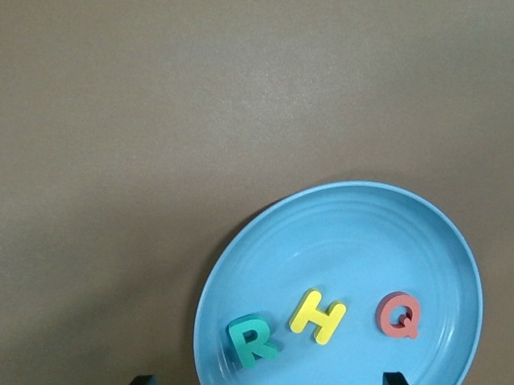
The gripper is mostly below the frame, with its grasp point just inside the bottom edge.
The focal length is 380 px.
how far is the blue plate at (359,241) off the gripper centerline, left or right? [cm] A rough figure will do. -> right by 5 cm
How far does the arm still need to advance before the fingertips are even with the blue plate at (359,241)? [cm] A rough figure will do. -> around 10 cm
